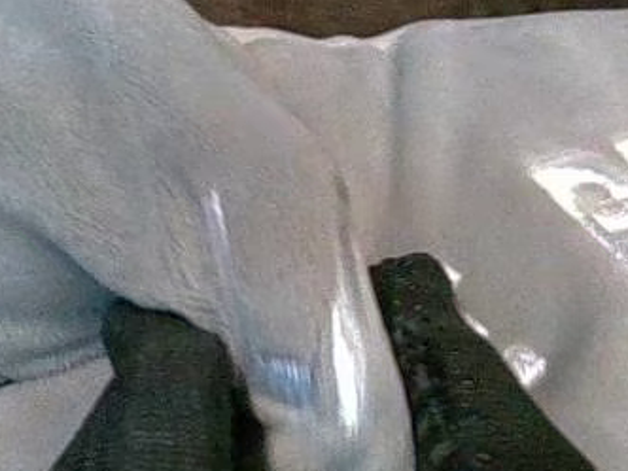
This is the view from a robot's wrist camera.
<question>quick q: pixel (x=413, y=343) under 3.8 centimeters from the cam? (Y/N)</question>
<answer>N</answer>
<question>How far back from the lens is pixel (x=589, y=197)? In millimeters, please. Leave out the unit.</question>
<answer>127</answer>
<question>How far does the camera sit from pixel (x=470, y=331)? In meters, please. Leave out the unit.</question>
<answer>0.082</answer>
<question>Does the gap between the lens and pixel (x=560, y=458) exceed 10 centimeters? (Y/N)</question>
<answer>N</answer>
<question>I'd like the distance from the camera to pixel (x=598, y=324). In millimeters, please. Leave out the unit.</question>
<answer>105</answer>
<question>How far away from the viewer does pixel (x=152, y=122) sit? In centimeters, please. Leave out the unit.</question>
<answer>8.6</answer>
